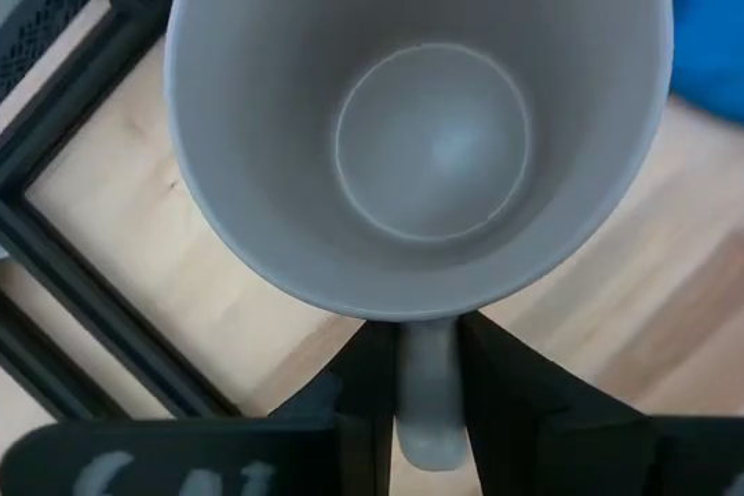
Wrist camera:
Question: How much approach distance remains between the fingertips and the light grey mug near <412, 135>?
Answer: 30 mm or so.

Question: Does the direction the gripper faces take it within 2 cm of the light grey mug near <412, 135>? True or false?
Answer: false

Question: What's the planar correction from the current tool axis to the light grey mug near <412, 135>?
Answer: The gripper should go 2 mm left and 44 mm up.

